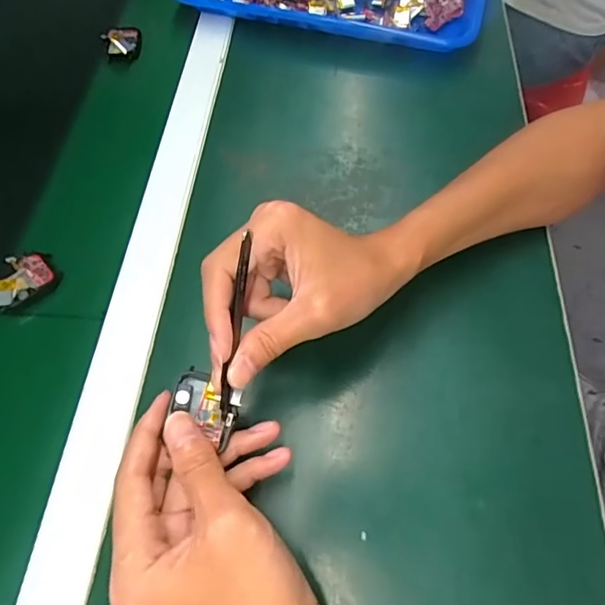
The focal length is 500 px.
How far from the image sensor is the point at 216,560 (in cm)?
24.7

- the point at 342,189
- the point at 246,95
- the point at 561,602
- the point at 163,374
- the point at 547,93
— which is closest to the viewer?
the point at 561,602

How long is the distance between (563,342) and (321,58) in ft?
1.18

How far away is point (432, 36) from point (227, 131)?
0.22m

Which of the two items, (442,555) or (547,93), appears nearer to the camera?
(442,555)

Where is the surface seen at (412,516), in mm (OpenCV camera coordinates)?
(67, 127, 323)

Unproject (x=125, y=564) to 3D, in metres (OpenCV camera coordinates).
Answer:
(-0.079, 0.116, 0.248)

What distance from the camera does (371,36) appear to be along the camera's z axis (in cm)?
48.1

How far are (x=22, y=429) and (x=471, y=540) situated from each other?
1.005ft

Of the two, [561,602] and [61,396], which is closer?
[561,602]

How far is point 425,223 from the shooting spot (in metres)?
0.32

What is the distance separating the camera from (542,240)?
15.13 inches

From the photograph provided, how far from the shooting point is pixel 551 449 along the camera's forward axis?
1.081 feet

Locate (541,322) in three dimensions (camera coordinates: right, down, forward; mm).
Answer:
(178, 13, 373)

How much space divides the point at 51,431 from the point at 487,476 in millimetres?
296

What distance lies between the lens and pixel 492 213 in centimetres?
34.1

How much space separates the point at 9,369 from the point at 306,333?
0.25 metres

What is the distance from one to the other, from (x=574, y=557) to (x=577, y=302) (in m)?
0.93

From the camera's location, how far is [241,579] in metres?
0.25

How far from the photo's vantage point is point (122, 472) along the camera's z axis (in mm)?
270

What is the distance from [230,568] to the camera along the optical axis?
246 mm

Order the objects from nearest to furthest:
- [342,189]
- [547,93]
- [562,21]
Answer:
[342,189] → [562,21] → [547,93]
